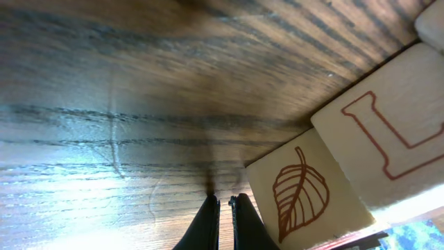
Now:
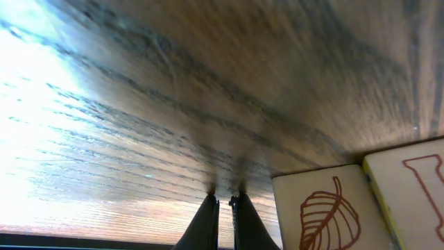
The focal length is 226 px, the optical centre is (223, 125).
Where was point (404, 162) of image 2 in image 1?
[342, 110]
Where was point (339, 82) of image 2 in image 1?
[197, 72]
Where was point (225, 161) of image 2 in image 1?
[183, 169]
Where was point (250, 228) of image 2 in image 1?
on the gripper
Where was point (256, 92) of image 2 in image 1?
[138, 109]
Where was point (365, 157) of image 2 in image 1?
[311, 119]
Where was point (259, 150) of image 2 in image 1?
[201, 150]
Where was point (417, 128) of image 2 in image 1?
[332, 74]
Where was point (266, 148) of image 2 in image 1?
[205, 146]
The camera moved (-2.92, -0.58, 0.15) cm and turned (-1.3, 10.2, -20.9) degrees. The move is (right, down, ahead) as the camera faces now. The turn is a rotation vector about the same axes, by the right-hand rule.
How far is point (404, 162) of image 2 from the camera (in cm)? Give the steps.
In image 1: (342, 110)
Lens distortion: small
Corrected for the turn = (342, 110) rotated by (1.3, -10.2, 20.9) degrees = (294, 140)
Shift in x = 294 - 404 = -110 px
Pixels from centre = 294 - 223 = 71 px
Depth = (focal length * move right - pixels from centre * move ahead) / shift = (226 * (-2.92) - 71 * 0.15) / (-110) = (-659.92 - 10.65) / (-110) = -670.57 / (-110) = 6.1 cm
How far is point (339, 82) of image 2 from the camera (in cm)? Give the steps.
In image 1: (197, 72)
Lens distortion: small
Corrected for the turn = (197, 72) rotated by (1.3, -10.2, 20.9) degrees = (178, 52)
Shift in x = 178 - 339 = -161 px
Pixels from centre = 178 - 223 = -45 px
Depth = (focal length * move right - pixels from centre * move ahead) / shift = (226 * (-2.92) - (-45) * 0.15) / (-161) = (-659.92 - (-6.75)) / (-161) = -653.17 / (-161) = 4.1 cm
